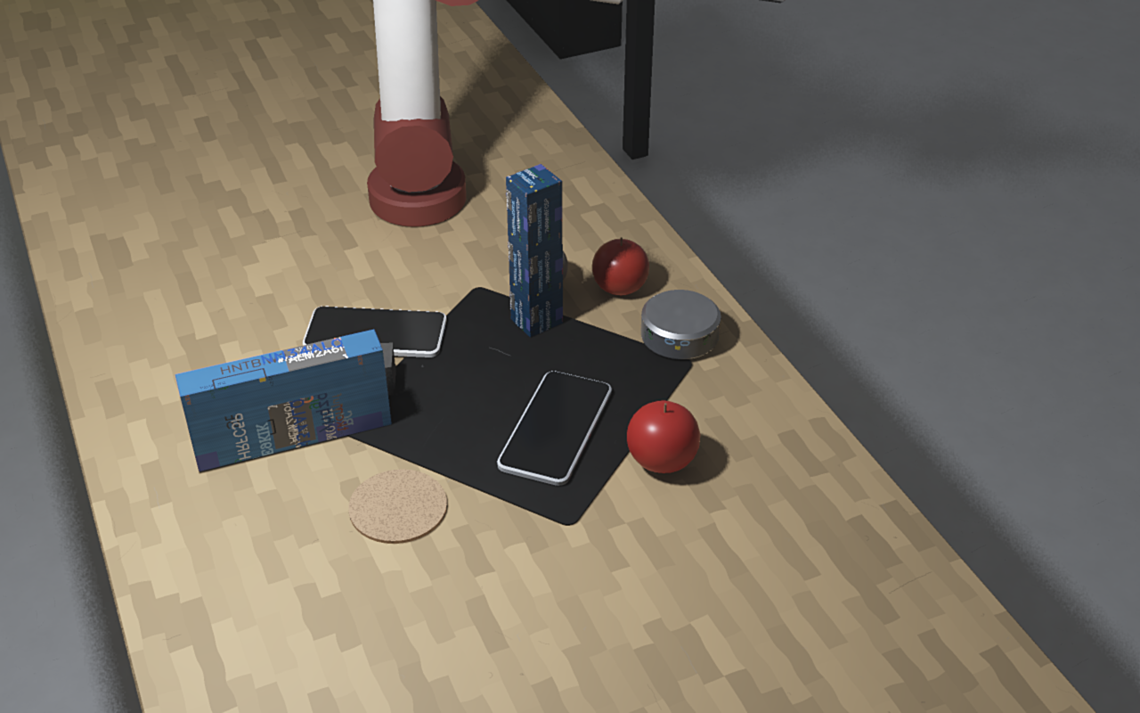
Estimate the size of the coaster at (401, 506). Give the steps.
Physical span ≈ 9.3 cm
Endpoints: (348, 506), (446, 506)
Apparent span = 446 - 348 = 98 px
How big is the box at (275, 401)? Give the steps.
Physical span ≈ 19.2 cm
Endpoints: (186, 423), (384, 376)
Apparent span = √((384 - 186)² + (423 - 376)²) = 204 px
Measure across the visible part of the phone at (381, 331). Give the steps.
Physical span ≈ 14.8 cm
Endpoints: (307, 328), (442, 335)
Apparent span = √((442 - 307)² + (335 - 328)²) = 135 px
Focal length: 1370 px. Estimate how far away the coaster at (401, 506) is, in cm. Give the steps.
Depth = focal length · physical span / apparent span = 1370 · 9.3 / 98 = 130.0 cm
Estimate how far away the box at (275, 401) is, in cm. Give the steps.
Depth = focal length · physical span / apparent span = 1370 · 19.2 / 204 = 128.9 cm
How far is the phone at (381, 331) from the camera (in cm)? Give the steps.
Depth = focal length · physical span / apparent span = 1370 · 14.8 / 135 = 150.2 cm
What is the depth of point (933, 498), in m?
2.189
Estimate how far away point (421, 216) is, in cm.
164.0
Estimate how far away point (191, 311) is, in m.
1.529
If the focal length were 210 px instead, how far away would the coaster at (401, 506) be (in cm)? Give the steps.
Depth = focal length · physical span / apparent span = 210 · 9.3 / 98 = 19.9 cm
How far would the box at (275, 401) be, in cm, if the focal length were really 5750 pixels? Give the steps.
Depth = focal length · physical span / apparent span = 5750 · 19.2 / 204 = 541.2 cm
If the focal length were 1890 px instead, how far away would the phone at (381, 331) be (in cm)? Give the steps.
Depth = focal length · physical span / apparent span = 1890 · 14.8 / 135 = 207.2 cm
